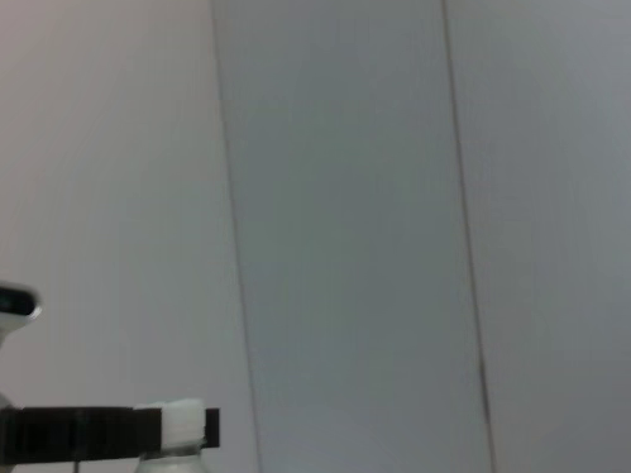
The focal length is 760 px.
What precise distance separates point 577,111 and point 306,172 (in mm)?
343

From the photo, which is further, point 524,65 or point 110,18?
point 110,18

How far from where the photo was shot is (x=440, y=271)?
65.4cm

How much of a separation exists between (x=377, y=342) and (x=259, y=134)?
0.992ft

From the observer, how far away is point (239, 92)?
933 millimetres

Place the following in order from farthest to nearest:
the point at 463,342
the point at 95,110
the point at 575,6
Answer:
the point at 95,110, the point at 463,342, the point at 575,6

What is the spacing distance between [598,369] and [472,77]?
0.242 metres

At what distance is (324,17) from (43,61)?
0.322m

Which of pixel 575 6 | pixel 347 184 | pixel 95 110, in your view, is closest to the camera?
pixel 575 6

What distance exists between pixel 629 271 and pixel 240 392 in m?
0.555

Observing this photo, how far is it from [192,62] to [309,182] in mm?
256

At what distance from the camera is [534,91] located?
1.847 ft

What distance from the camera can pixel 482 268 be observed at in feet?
2.016

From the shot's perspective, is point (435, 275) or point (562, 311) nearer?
point (562, 311)

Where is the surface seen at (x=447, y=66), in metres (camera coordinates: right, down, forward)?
(0.108, -0.140, 0.638)

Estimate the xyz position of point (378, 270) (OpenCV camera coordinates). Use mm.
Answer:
(60, 32, 725)

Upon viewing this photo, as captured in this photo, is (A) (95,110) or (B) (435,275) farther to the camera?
(A) (95,110)

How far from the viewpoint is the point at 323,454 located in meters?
0.820

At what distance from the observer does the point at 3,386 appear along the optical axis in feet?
2.604

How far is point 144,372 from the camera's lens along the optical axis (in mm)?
879

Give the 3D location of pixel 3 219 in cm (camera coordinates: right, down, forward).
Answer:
(-33.2, -1.8, 81.1)

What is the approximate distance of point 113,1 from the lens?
0.906 m

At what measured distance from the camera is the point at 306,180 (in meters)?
0.820
